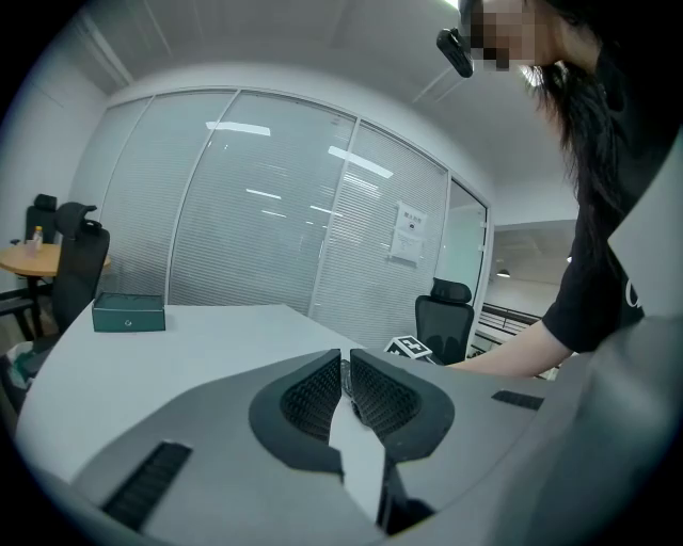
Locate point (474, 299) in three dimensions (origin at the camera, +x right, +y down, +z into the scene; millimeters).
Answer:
(1658, 339, 1691)

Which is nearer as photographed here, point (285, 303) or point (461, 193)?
point (285, 303)

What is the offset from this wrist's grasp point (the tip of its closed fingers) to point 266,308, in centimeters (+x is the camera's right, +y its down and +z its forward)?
(-41.7, 14.2, 69.3)

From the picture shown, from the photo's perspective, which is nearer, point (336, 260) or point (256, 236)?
point (256, 236)

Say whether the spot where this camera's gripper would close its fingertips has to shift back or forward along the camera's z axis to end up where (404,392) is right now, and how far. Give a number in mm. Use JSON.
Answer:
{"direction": "back", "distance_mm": 48}

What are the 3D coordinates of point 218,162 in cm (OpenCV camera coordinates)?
(-83.0, -73.4, 78.9)

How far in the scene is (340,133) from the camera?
1020 mm

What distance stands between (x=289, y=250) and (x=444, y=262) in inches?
55.80

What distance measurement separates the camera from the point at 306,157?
38.34 inches

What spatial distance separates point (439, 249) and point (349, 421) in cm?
152.9

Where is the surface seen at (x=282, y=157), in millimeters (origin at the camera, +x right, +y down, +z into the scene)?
(-412, -786, 922)

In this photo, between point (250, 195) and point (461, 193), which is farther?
point (461, 193)

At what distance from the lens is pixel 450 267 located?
1.493m

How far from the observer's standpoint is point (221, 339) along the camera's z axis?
16.50 inches

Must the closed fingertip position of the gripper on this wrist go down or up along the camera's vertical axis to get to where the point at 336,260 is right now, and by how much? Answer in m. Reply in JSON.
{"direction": "up", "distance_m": 0.135}

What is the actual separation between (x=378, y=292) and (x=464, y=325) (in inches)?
27.34

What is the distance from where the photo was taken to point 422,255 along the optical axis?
52.25 inches

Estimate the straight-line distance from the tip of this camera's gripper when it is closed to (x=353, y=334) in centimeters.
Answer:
118.8

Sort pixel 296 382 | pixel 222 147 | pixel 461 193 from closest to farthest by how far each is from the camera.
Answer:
1. pixel 296 382
2. pixel 222 147
3. pixel 461 193

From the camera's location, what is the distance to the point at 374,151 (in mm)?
1112

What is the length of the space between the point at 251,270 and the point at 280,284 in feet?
0.681

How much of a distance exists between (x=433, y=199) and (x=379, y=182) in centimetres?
59.1

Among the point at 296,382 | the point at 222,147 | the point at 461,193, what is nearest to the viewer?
the point at 296,382

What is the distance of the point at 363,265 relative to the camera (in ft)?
3.867

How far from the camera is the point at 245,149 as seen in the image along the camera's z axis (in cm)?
83.6

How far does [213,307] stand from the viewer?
1.985 ft

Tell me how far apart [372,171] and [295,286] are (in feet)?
3.435
